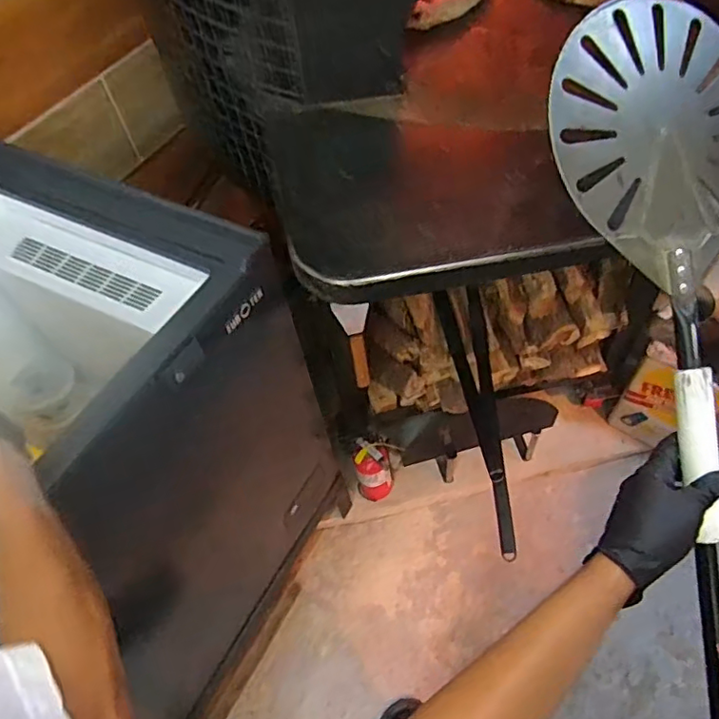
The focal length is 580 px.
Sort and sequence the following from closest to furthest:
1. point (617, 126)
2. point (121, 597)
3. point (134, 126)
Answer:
point (617, 126)
point (121, 597)
point (134, 126)

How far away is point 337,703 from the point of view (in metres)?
1.366

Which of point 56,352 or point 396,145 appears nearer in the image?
point 396,145

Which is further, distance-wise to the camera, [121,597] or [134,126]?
[134,126]

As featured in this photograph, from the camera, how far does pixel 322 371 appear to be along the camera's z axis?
4.760ft

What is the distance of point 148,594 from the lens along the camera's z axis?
4.516 ft

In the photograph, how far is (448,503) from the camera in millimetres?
1628

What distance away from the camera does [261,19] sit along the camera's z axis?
729mm

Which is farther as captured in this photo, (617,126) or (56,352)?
(56,352)

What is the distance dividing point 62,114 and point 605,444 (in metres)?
1.519

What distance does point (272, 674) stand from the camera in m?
1.407

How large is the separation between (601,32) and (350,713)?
144.1 cm

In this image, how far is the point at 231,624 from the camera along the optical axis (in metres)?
1.430

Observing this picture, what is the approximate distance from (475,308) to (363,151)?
2.163 feet

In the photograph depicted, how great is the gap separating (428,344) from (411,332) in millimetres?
49

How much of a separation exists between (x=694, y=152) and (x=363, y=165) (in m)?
0.352

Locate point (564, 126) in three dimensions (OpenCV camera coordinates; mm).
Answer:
(167, -186, 476)

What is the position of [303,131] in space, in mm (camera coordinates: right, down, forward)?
(-60, -263, 734)

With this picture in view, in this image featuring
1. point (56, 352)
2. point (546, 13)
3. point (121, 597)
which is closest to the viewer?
point (546, 13)

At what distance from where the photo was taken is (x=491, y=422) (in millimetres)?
1166

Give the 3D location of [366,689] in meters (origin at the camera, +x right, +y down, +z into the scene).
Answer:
(0.018, 0.827, 1.374)

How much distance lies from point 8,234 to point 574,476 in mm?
1405

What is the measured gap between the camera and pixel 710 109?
1.676 feet
